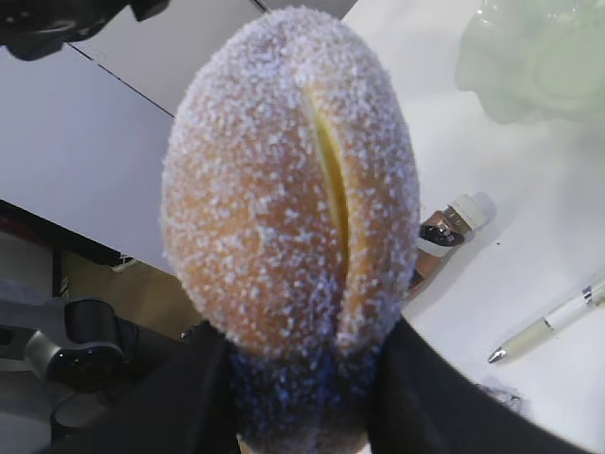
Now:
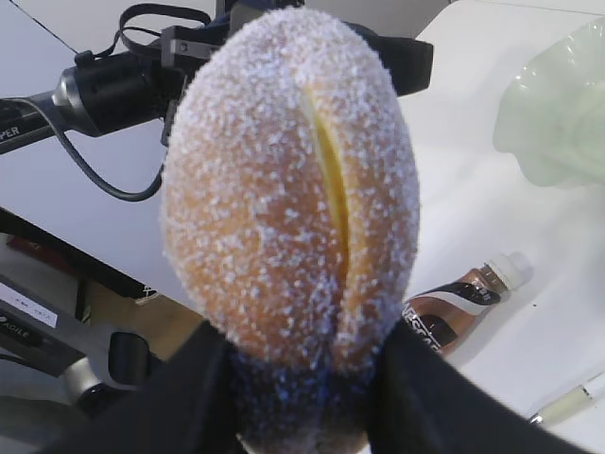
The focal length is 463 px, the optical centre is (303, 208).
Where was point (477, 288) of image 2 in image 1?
[441, 231]
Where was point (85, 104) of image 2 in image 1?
moved
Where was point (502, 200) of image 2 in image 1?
[465, 141]
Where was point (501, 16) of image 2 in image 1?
out of view
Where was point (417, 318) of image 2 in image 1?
hidden
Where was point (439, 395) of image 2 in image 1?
on the gripper
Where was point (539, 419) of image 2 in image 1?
[502, 353]
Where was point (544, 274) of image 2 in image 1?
[507, 212]
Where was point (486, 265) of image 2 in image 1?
[449, 207]
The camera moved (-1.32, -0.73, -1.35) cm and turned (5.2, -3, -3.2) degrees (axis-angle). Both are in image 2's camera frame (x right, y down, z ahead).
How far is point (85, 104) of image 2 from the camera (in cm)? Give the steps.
In image 1: it moved, so can't triangulate
Depth by eye ≈ 33.5 cm
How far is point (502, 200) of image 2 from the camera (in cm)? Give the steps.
In image 1: (465, 141)
Lens distortion: small
With the camera's turn undone = (465, 141) rotated by (-5.2, 3, 3.2) degrees = (494, 192)
Disparity in x = 494 - 502 = -8 px, too small to triangulate
Depth by eye ≈ 51.4 cm
